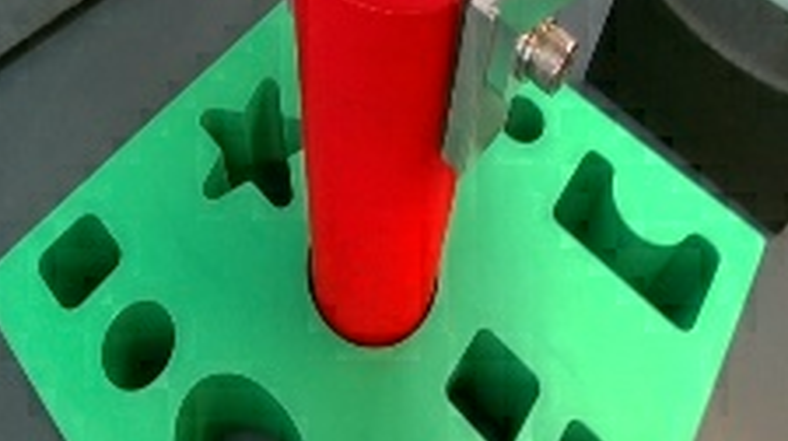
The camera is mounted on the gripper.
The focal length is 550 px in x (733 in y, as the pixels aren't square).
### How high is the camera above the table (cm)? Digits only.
24.1

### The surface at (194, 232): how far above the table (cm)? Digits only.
4.7

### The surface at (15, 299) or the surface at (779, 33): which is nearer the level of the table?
surface at (779, 33)

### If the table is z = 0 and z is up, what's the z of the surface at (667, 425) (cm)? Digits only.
4.8

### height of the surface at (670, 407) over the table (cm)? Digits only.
4.8

